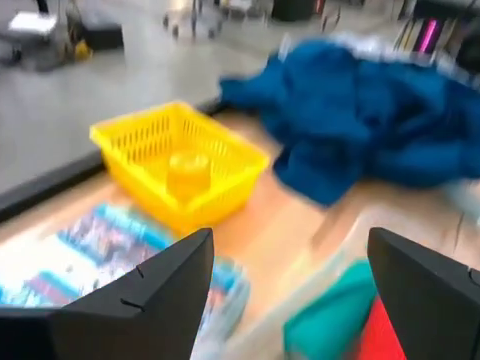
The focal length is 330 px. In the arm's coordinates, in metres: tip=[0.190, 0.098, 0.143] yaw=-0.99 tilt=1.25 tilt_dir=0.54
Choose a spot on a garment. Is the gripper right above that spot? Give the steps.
Garment: at (366, 118)
Spot straight below the gripper: below the image
Gap right in the image ≈ 0.130 m
Gap up in the image ≈ 0.299 m
Image right, in the arm's axes = (cos(yaw), sin(yaw)) = (cos(-0.99), sin(-0.99)) = (0.549, -0.836)
Image up, in the arm's axes = (-sin(yaw), cos(yaw)) = (0.836, 0.549)
Move = gap right * image right + gap up * image up = 0.130 * (0.549, -0.836) + 0.299 * (0.836, 0.549) = (0.321, 0.055) m
New position = tip + move = (0.190, 0.098) + (0.321, 0.055) = (0.511, 0.153) m
Length of the move = sqrt(0.321^2 + 0.055^2) = 0.326 m
Lined up (within 0.02 m)? 0.326 >= 0.02, so no
